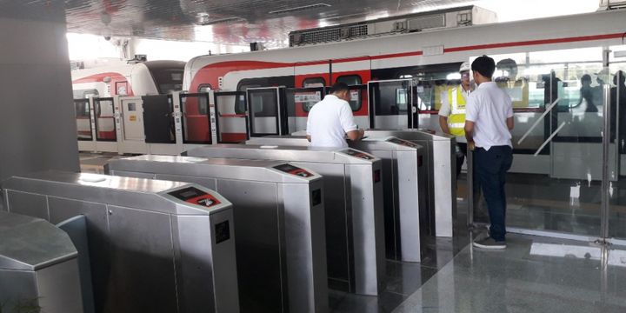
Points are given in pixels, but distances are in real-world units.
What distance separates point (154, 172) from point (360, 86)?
17.4 feet

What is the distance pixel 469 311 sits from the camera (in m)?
4.03

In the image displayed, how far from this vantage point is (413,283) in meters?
4.68

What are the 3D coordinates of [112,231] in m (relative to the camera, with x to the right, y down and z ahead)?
(-1.20, 0.45, 3.25)

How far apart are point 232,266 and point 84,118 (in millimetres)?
15045

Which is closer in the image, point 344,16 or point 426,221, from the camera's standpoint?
point 426,221

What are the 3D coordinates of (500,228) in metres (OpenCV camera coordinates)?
(1.90, 0.73, 5.49)

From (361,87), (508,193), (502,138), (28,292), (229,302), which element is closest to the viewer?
(28,292)

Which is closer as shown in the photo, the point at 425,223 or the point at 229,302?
the point at 229,302

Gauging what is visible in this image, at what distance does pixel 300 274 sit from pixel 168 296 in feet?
3.41

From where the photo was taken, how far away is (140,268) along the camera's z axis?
3191mm

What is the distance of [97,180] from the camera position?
353 cm

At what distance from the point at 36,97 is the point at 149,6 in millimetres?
3167

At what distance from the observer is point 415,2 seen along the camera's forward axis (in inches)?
425

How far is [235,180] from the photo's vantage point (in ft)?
12.8

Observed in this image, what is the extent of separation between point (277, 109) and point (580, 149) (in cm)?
534

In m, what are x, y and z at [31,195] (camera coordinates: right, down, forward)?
(-1.96, 0.27, 3.78)

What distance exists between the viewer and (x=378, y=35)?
927 cm

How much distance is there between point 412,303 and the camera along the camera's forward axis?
4254 mm

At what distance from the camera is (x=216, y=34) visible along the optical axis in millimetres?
15312

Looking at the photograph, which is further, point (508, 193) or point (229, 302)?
point (508, 193)

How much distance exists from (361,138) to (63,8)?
5.25 metres

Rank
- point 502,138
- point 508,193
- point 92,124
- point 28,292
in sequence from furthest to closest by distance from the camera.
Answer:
1. point 92,124
2. point 508,193
3. point 502,138
4. point 28,292
